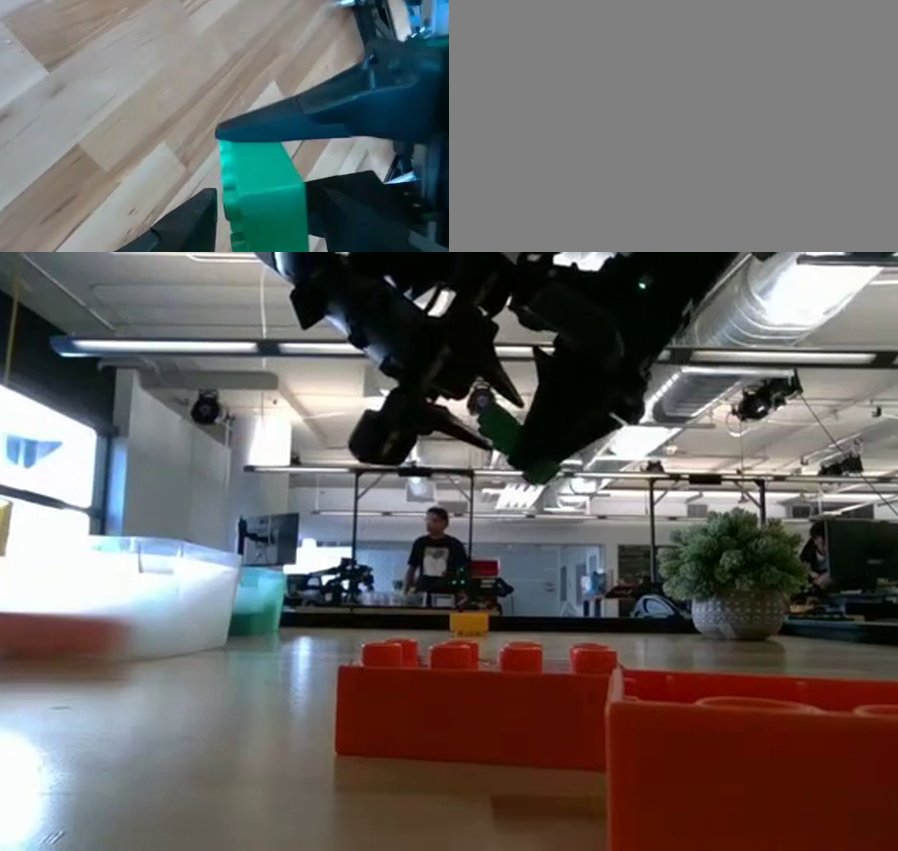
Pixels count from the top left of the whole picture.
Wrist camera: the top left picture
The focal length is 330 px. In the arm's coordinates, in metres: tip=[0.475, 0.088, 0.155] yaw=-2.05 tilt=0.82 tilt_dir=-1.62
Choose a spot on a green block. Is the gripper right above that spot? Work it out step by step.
Green block: pixel (265, 206)
Where the gripper would land: (275, 205)
Error right in the image ≈ -0.013 m
Error up in the image ≈ 0.003 m
Image right, in the arm's axes = (cos(yaw), sin(yaw)) = (cos(-2.05), sin(-2.05)) = (-0.461, -0.887)
Image up, in the arm's axes = (-sin(yaw), cos(yaw)) = (0.887, -0.461)
Move = error right × image right + error up × image up = -0.013 × (-0.461, -0.887) + 0.003 × (0.887, -0.461) = (0.009, 0.010) m
Target = tip + move = (0.475, 0.088) + (0.009, 0.010) = (0.484, 0.098) m
Length of the move = √(0.009² + 0.010²) = 0.013 m
Lined up (within 0.02 m)? 0.013 < 0.02, so yes
